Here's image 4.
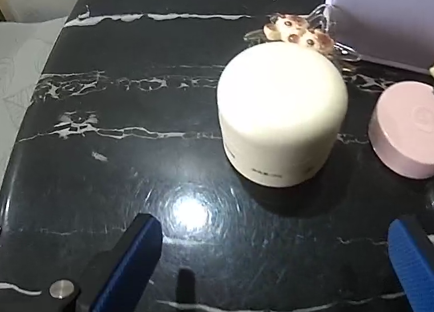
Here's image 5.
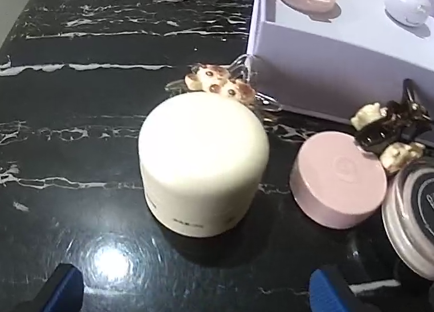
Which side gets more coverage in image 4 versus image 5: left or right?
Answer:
Left
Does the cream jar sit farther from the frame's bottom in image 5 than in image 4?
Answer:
No
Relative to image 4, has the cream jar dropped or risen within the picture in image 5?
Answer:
Dropped
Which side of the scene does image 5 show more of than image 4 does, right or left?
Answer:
Right
